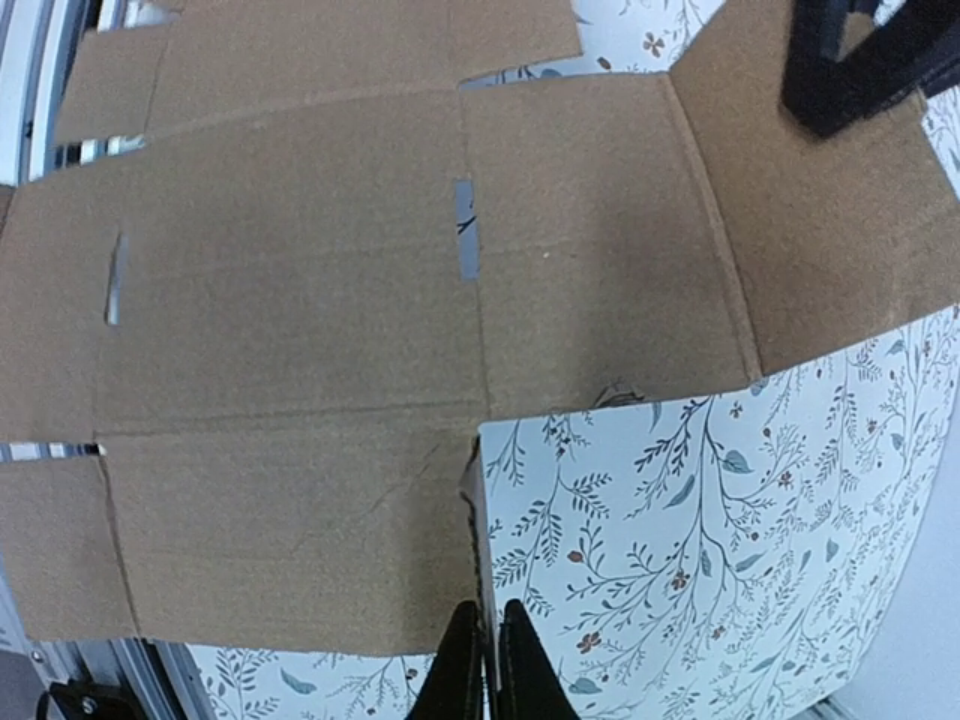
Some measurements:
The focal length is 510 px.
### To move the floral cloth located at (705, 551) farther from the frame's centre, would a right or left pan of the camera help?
left

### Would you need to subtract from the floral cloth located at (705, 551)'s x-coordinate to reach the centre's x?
yes

